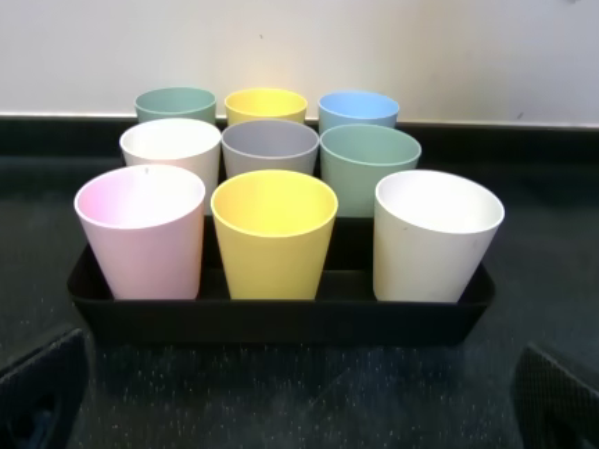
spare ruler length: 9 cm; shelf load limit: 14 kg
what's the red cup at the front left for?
the cup at the front left is actually pink, not red, and it looks empty, so i can't tell what it's for.
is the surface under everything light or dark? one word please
dark
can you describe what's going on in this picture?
a bunch of plastic cups in soft colours like pink, yellow, white, grey, green and blue are lined up in rows with a black tray. they're on a dark speckled surface with a pale wall behind, and the dark tips of a gripper show at the bottom corners.
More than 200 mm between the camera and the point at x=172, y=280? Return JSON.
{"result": true}
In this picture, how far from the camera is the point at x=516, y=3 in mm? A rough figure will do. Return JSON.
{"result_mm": 437}
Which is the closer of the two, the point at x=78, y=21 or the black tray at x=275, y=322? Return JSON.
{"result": "black tray at x=275, y=322"}
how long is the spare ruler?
the spare ruler is 9 cm long.
